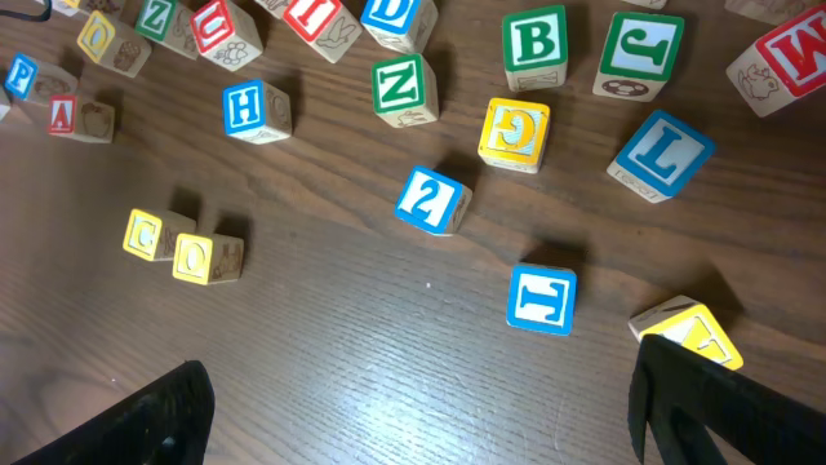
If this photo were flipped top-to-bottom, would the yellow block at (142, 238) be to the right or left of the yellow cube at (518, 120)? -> left
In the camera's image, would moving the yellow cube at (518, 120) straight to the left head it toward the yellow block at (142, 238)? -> yes
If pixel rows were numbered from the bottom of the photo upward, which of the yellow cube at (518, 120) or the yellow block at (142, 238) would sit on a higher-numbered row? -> the yellow cube
